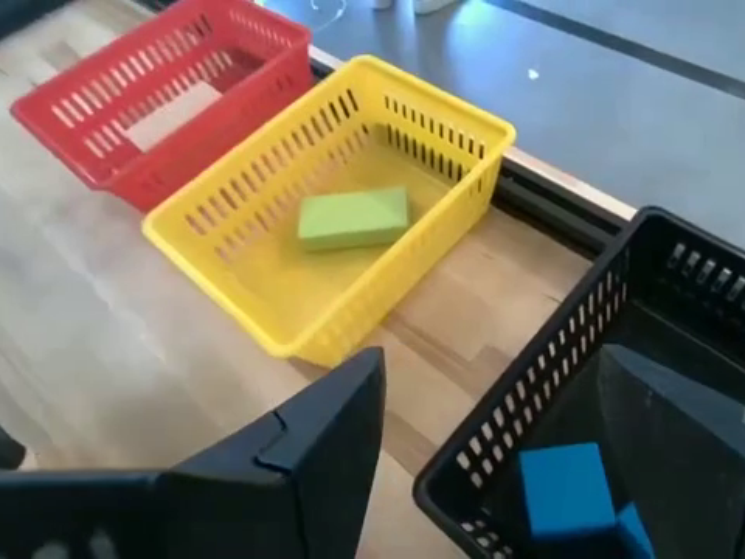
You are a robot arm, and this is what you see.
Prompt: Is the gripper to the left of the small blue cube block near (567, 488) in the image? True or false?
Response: True

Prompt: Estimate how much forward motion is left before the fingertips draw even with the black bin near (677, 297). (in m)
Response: 0.120m

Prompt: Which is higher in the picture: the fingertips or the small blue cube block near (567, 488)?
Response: The fingertips

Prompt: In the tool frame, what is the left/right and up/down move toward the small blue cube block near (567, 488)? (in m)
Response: Right 0.033m and down 0.079m

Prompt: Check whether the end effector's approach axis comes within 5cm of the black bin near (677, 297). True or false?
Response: False

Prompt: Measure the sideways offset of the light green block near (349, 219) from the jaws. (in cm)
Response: Left 6.5cm

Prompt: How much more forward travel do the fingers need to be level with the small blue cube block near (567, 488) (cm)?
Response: 4.9cm

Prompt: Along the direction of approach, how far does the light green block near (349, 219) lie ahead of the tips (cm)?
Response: 17.4cm

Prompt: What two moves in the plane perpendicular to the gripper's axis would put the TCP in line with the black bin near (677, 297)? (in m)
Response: Right 0.095m and down 0.033m

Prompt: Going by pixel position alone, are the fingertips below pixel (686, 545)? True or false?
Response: False

